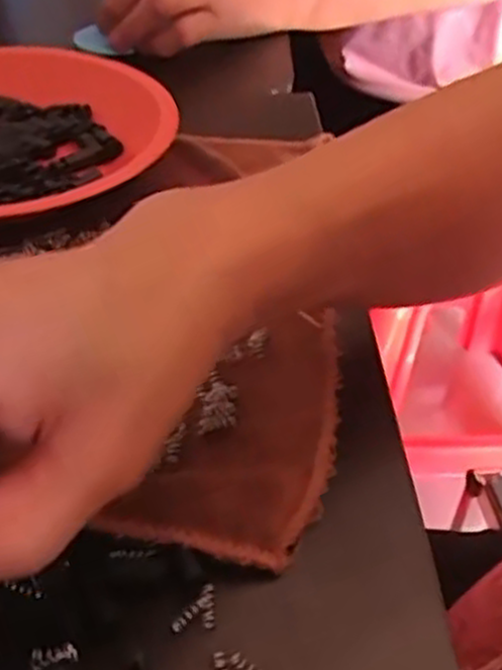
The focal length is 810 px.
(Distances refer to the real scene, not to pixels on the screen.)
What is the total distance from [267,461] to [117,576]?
7.0cm

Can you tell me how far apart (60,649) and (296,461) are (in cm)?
10.4

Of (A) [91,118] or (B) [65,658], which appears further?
(A) [91,118]

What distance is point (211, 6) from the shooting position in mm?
560

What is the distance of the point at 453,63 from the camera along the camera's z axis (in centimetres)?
85.4

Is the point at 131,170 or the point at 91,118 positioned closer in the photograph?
the point at 131,170

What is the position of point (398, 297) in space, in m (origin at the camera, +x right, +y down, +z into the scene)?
(0.055, -0.013, 0.315)

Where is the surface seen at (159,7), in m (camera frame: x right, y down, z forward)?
(-0.060, -0.205, 0.549)

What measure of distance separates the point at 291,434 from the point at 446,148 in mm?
111

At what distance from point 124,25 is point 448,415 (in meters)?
1.24

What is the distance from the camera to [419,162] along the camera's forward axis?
0.28m

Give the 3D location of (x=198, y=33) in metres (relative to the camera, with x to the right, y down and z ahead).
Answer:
(-0.036, -0.193, 0.560)

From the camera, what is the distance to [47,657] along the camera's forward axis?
0.22 m

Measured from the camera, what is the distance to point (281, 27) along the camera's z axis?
60.6cm

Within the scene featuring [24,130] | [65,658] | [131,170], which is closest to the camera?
[65,658]

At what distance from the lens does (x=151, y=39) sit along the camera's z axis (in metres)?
0.57

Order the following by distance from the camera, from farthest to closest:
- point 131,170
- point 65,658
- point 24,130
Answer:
1. point 24,130
2. point 131,170
3. point 65,658

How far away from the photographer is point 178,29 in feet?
1.81

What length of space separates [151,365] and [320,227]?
0.08 meters

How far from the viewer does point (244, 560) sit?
0.800 feet

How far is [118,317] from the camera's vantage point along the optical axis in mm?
198

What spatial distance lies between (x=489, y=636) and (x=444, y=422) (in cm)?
131.8
